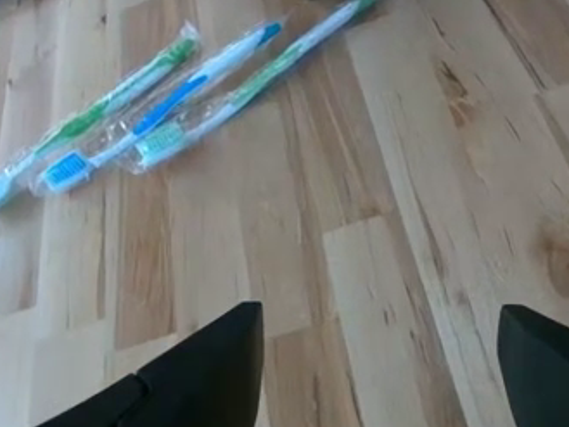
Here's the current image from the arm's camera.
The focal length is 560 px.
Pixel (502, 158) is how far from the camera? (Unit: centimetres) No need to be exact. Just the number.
29
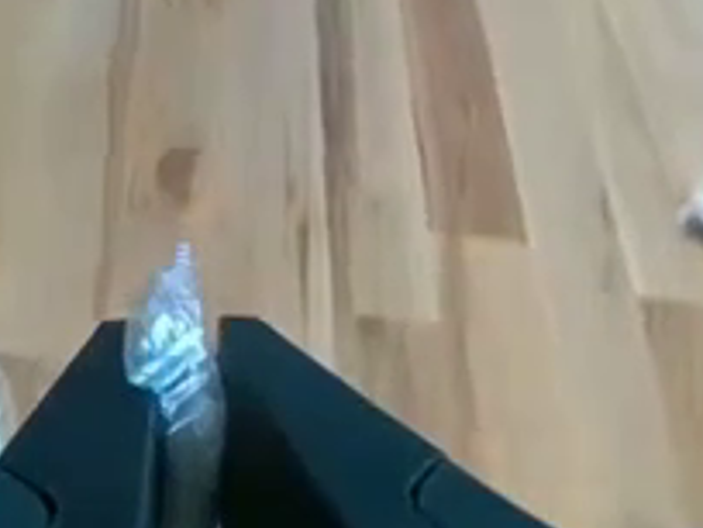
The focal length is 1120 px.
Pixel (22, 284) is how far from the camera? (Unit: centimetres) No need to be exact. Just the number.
41
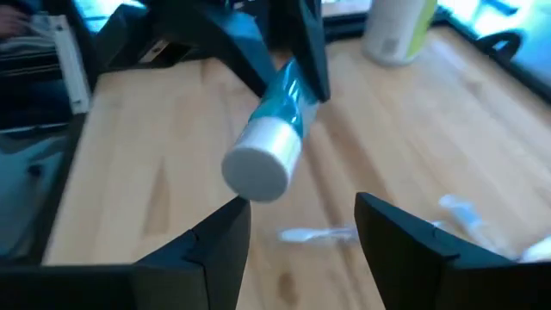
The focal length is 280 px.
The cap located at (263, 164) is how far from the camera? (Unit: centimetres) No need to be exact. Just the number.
8
